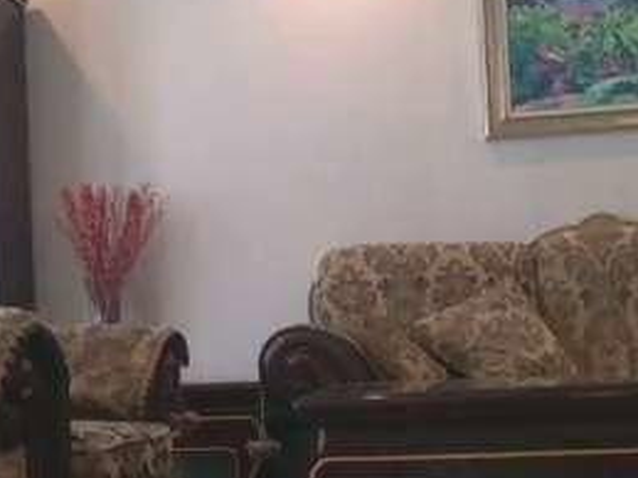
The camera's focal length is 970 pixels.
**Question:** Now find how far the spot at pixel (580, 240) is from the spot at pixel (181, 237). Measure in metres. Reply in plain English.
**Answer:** That's roughly 1.41 metres.

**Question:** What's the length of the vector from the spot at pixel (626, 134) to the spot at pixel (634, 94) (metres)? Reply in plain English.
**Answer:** Straight line: 0.14 metres.

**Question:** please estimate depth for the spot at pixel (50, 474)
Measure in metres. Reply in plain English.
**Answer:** About 1.44 metres.

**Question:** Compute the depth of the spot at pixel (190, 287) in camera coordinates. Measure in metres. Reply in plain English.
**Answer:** Roughly 3.57 metres.

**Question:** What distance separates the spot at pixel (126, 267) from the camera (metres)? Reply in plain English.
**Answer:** Somewhere near 3.48 metres.

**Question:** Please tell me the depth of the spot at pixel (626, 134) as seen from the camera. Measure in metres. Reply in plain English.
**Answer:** Close to 3.53 metres.

